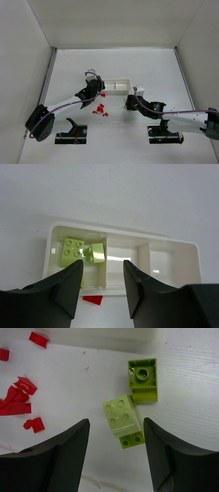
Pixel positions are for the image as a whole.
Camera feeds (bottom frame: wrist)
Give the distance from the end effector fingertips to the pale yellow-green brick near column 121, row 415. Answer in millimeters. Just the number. 23
